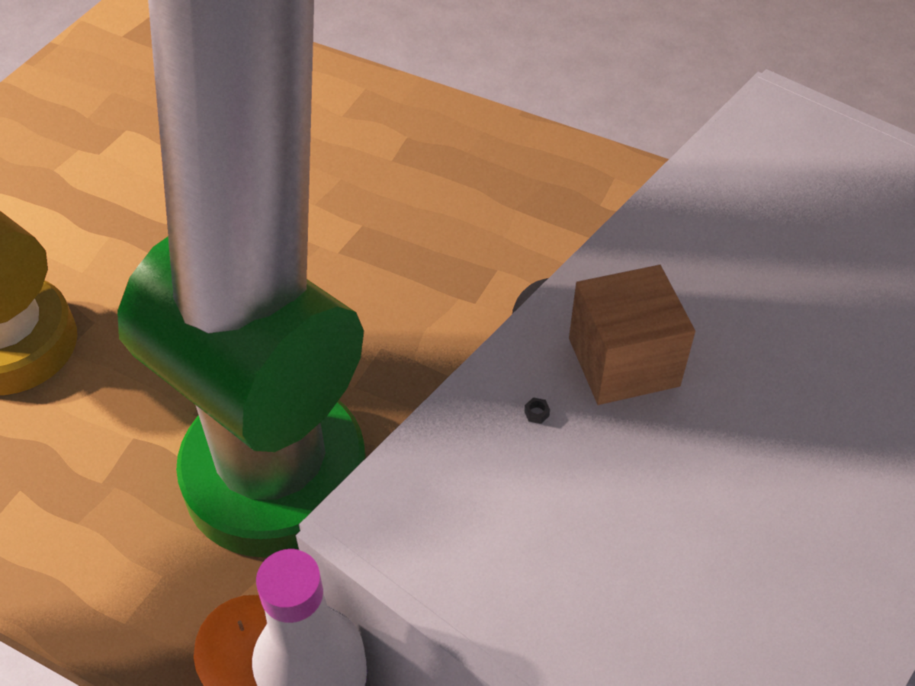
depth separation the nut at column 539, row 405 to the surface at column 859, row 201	4.3 inches
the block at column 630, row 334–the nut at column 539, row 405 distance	2.7 inches
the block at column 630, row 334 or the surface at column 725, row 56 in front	the block at column 630, row 334
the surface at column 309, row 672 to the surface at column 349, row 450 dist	10.0 inches
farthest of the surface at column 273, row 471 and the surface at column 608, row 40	the surface at column 608, row 40
